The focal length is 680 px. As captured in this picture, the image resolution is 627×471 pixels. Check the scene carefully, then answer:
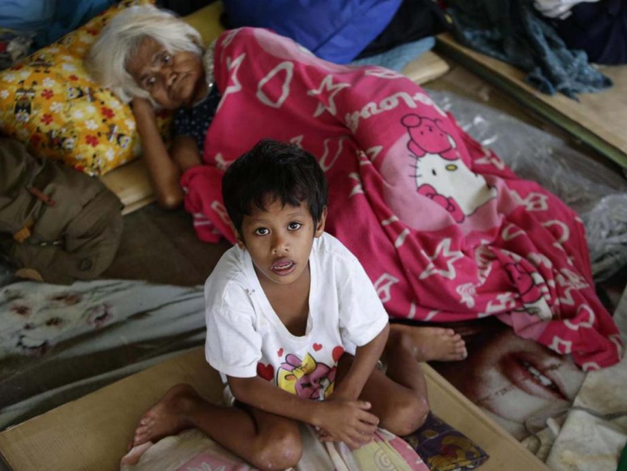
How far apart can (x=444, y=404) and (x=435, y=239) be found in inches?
15.1

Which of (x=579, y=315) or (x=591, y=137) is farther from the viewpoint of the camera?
(x=591, y=137)

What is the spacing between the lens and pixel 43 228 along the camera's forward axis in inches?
64.6

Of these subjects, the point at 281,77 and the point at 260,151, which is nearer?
the point at 260,151

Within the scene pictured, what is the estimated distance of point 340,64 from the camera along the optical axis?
2.10 m

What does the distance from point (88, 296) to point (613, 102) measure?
1.67 m

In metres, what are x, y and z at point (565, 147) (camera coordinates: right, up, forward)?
(0.77, 0.27, 2.07)

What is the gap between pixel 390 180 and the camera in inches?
63.9

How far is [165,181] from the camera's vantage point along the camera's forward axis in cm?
188

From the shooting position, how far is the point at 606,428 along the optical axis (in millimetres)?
1373

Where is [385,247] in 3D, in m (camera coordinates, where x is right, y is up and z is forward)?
(0.17, -0.03, 1.57)

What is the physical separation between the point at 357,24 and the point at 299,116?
21.1 inches

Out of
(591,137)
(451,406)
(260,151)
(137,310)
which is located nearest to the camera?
(260,151)

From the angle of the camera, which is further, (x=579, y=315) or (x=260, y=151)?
(x=579, y=315)

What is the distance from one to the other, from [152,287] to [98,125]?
487mm

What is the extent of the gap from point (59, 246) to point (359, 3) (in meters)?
1.17

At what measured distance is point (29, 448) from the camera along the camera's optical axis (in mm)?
1300

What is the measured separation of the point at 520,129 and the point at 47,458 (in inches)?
63.8

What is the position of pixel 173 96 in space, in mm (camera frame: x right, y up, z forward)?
(-394, 391, 1909)

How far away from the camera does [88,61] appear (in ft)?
6.25

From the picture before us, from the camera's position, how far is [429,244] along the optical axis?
1577 mm

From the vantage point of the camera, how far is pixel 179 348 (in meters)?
1.57

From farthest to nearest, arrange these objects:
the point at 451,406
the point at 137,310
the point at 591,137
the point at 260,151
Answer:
the point at 591,137
the point at 137,310
the point at 451,406
the point at 260,151
